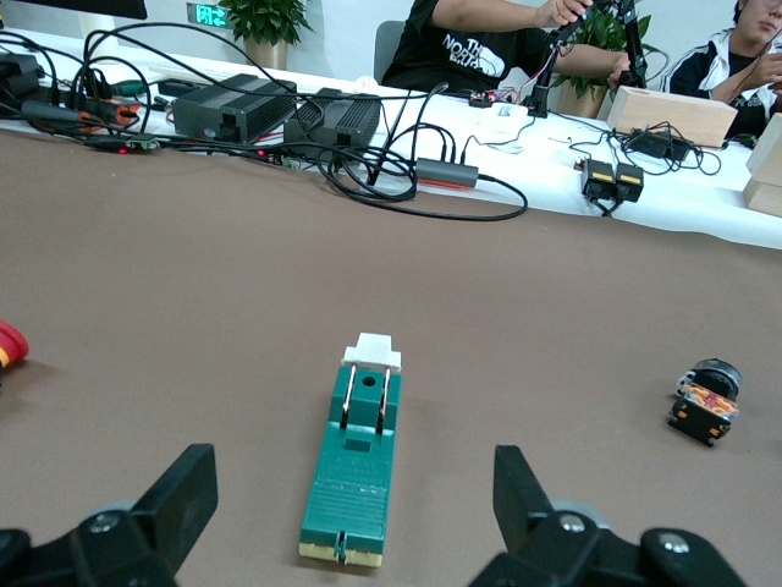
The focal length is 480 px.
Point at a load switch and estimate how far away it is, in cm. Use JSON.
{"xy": [352, 470], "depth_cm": 26.3}
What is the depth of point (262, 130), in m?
0.775
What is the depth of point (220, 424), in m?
0.314
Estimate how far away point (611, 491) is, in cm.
30.8
